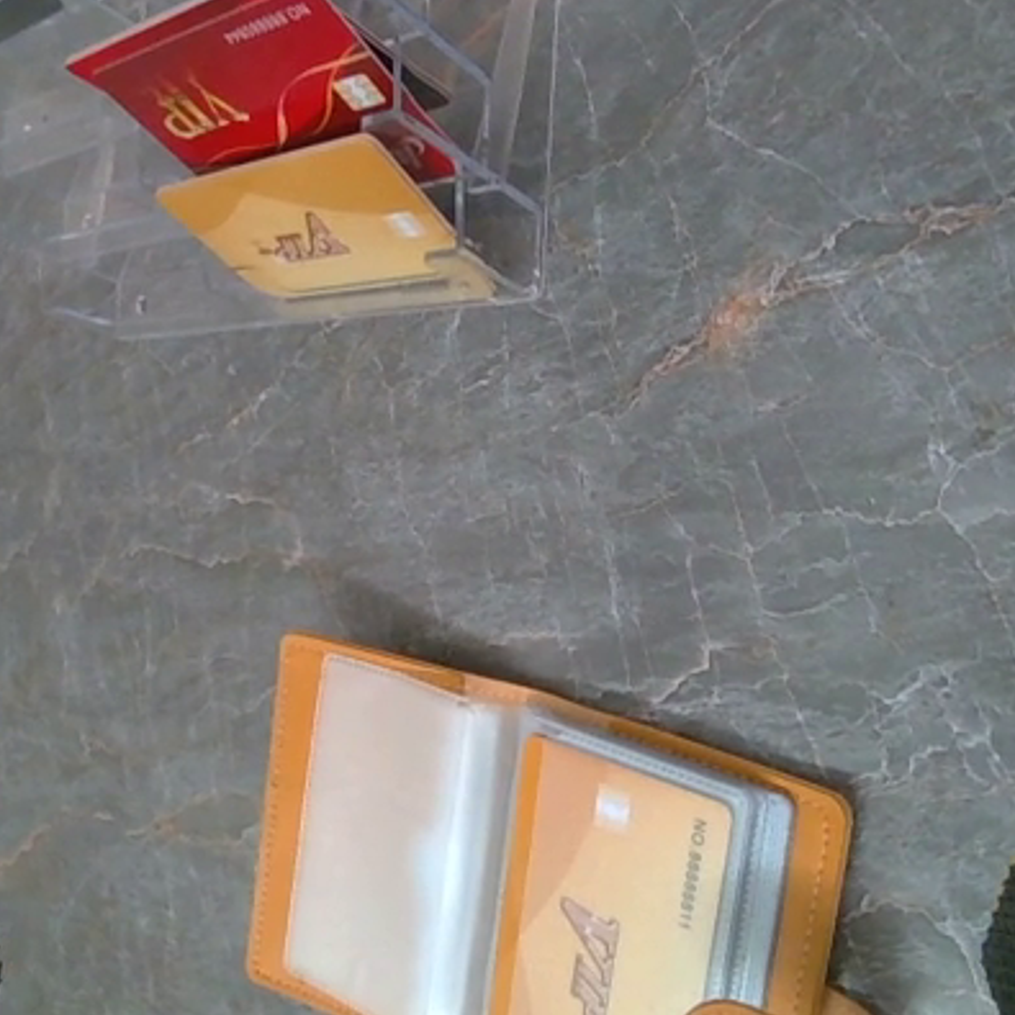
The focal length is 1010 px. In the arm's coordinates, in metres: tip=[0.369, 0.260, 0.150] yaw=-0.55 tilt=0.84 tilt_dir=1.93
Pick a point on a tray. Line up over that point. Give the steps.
Tray: at (510, 155)
Going straight down, the gripper lands at: (940, 714)
Offset right in the image ≈ -0.101 m
Offset up in the image ≈ 0.133 m
Image right, in the arm's axes = (cos(yaw), sin(yaw)) = (cos(-0.55), sin(-0.55)) = (0.853, -0.523)
Image up, in the arm's axes = (-sin(yaw), cos(yaw)) = (0.523, 0.853)
Move = offset right × image right + offset up × image up = -0.101 × (0.853, -0.523) + 0.133 × (0.523, 0.853) = (-0.017, 0.166) m
Target = tip + move = (0.369, 0.260) + (-0.017, 0.166) = (0.352, 0.426) m
Distance to move = √((-0.017)² + 0.166²) = 0.167 m
Lined up already (within 0.02 m)? 0.167 ≥ 0.02, so no
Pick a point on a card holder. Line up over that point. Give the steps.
Card holder: at (283, 815)
Going straight down, the gripper lands at: (940, 714)
Offset right in the image ≈ -0.163 m
Offset up in the image ≈ -0.042 m
Image right, in the arm's axes = (cos(yaw), sin(yaw)) = (cos(-0.55), sin(-0.55)) = (0.853, -0.523)
Image up, in the arm's axes = (-sin(yaw), cos(yaw)) = (0.523, 0.853)
Move = offset right × image right + offset up × image up = -0.163 × (0.853, -0.523) + (-0.042) × (0.523, 0.853) = (-0.161, 0.049) m
Target = tip + move = (0.369, 0.260) + (-0.161, 0.049) = (0.208, 0.309) m
Distance to move = √((-0.161)² + 0.049²) = 0.168 m
Lined up already (within 0.02 m)? 0.168 ≥ 0.02, so no
